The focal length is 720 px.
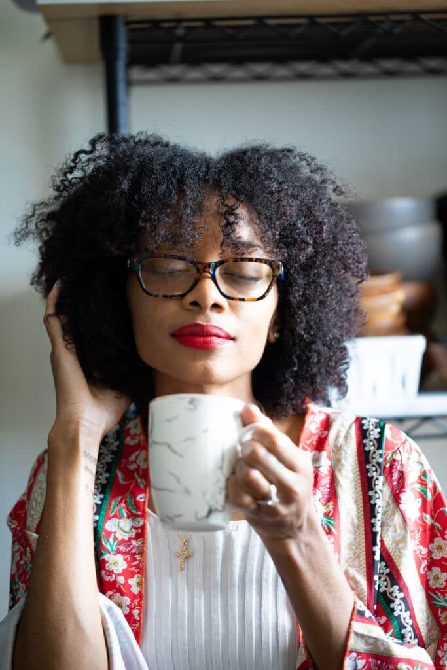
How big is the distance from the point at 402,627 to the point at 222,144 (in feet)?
3.00

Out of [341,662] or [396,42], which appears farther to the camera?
[396,42]

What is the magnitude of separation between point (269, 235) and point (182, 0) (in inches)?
17.0

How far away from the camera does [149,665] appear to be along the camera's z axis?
867 mm

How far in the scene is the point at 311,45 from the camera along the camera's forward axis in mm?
1339

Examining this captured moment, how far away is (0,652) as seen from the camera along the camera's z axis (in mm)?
804

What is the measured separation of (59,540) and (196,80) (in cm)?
93

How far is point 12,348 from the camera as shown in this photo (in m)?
1.39

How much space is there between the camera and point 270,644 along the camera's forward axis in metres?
0.86

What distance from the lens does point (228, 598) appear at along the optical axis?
88 centimetres

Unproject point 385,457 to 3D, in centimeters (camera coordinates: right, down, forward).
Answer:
(21, 16, 93)

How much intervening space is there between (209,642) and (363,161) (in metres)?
0.95

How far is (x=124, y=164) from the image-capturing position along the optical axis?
0.91 m

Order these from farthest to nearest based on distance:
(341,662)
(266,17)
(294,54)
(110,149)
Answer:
(294,54)
(266,17)
(110,149)
(341,662)

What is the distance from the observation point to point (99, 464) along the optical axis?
0.97 meters

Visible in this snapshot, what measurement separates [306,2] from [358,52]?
0.31 m

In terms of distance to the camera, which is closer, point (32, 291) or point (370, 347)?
point (370, 347)

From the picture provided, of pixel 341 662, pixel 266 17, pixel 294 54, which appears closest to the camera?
pixel 341 662

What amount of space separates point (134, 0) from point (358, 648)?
913 mm

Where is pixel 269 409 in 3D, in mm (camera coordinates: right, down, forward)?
(65, 105, 1000)

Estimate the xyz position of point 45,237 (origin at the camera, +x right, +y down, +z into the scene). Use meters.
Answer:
(-0.26, -0.14, 1.06)

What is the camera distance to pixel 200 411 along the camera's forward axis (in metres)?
0.58
